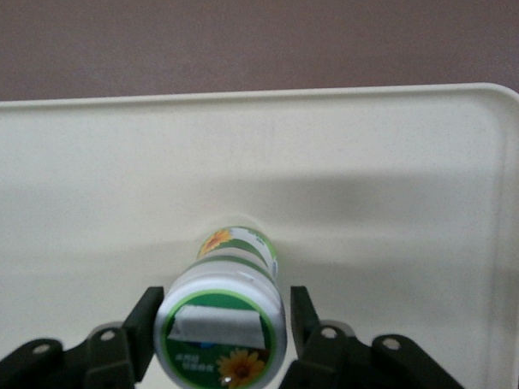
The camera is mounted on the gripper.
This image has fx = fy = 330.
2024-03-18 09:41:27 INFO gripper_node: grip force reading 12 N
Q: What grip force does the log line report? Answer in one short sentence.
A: The log line reports a grip force of 12 N.
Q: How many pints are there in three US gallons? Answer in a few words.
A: 24 US pints
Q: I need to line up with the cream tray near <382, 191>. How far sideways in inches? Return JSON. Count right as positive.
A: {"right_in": 3.6}
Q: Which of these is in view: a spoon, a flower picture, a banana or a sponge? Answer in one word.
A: Flower
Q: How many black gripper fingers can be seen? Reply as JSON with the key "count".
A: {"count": 2}
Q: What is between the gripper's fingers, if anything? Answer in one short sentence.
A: A white container with a green label is between the gripper's fingers.
